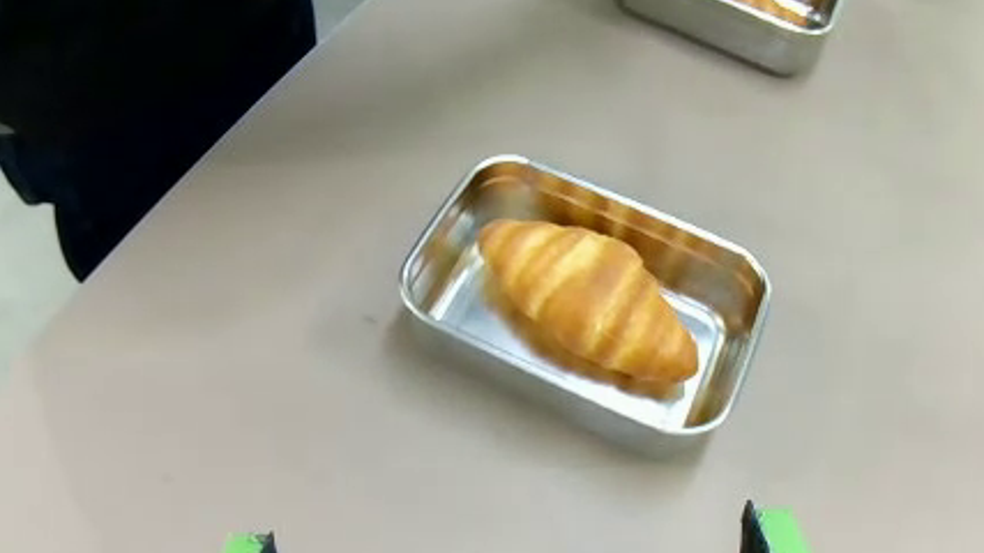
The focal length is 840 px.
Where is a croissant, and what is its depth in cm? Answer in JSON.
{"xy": [577, 282], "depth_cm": 45.7}
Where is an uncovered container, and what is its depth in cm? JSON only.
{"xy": [715, 284], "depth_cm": 47.8}
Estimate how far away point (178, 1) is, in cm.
51.0
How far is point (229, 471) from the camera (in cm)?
42.1
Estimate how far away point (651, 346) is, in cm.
45.0
